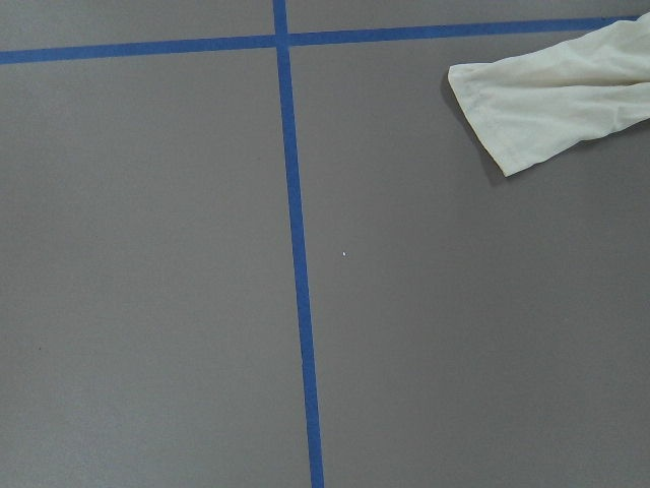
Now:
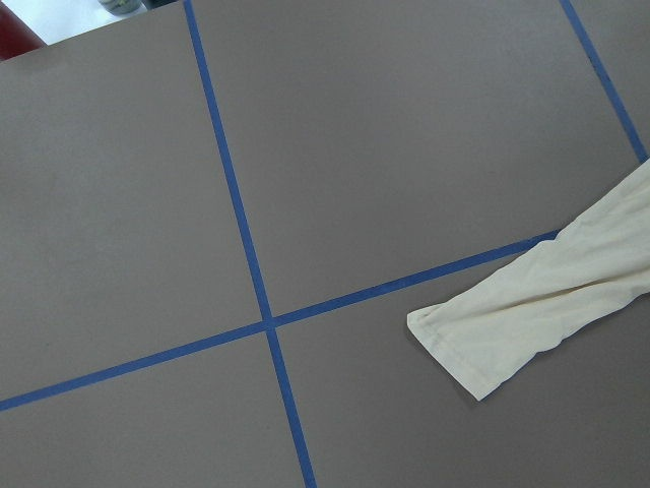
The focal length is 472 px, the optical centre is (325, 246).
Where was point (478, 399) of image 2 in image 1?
[506, 174]
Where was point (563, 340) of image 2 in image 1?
[611, 133]
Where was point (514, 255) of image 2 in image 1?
[584, 31]
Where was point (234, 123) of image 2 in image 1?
out of view
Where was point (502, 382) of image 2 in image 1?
[535, 163]
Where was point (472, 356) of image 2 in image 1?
[511, 128]
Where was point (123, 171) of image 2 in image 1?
out of view
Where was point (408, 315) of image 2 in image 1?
[452, 67]
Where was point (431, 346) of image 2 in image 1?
[468, 106]
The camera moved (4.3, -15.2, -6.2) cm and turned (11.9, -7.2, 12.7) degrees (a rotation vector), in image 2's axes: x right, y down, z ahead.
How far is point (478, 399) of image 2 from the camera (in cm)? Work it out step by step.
In image 1: (506, 174)
Lens distortion: small
Corrected for the turn = (506, 174) rotated by (-11.9, 7.2, -12.7) degrees = (563, 225)
Disparity in y = 225 - 399 = -174 px
Pixels from centre = 225 - 246 = -21 px
Depth = (focal length * move down - pixels from centre * move ahead) / disparity = (472 * (-15.2) - (-21) * (-6.2)) / (-174) = (-7174.4 - 130.2) / (-174) = -7304.6 / (-174) = 42.0 cm
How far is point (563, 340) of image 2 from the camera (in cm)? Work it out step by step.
In image 1: (611, 133)
Lens distortion: small
Corrected for the turn = (611, 133) rotated by (-11.9, 7.2, -12.7) degrees = (660, 159)
Disparity in y = 159 - 340 = -181 px
Pixels from centre = 159 - 246 = -87 px
Depth = (focal length * move down - pixels from centre * move ahead) / disparity = (472 * (-15.2) - (-87) * (-6.2)) / (-181) = (-7174.4 - 539.4) / (-181) = -7713.8 / (-181) = 42.6 cm
